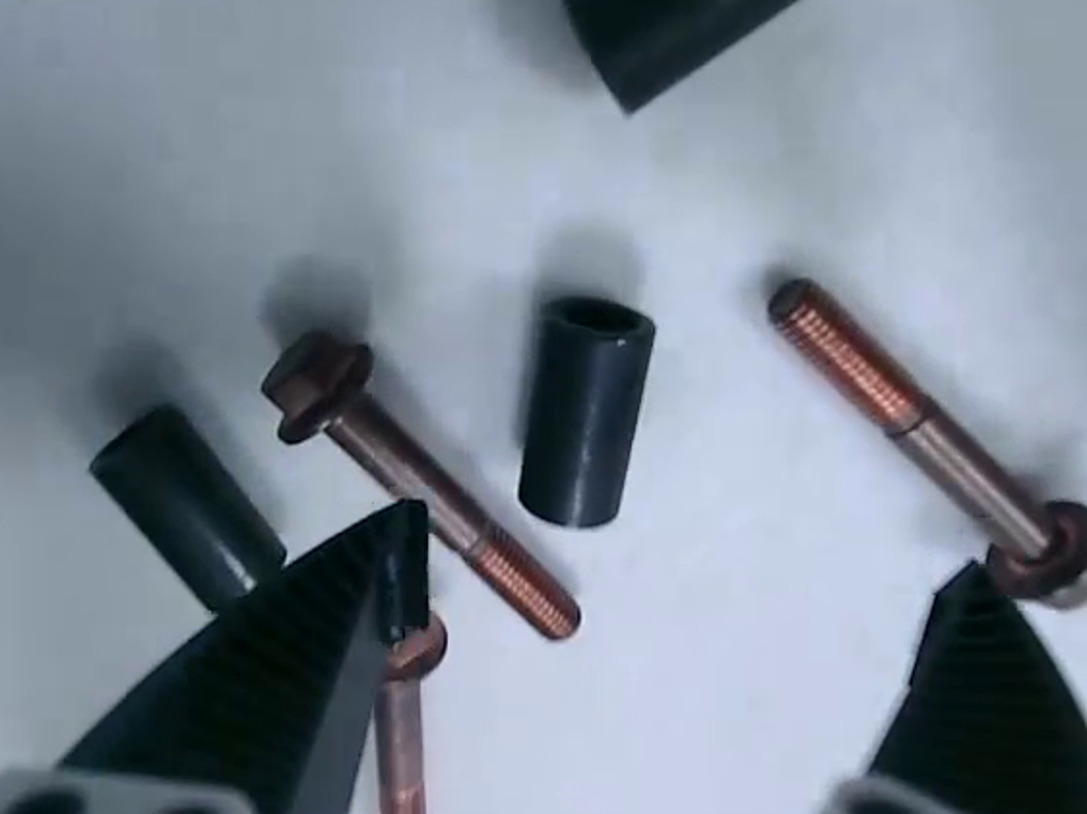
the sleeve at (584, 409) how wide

approximately 1.6 cm

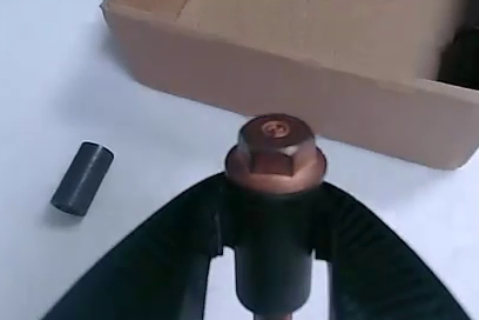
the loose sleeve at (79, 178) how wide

approximately 1.7 cm

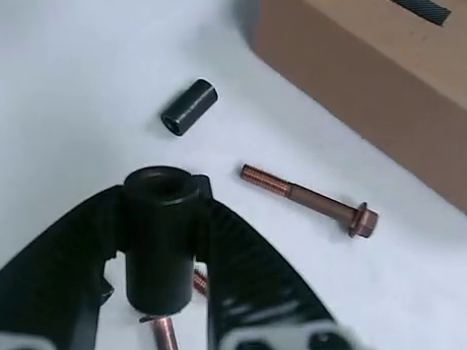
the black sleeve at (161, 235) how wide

approximately 2.2 cm

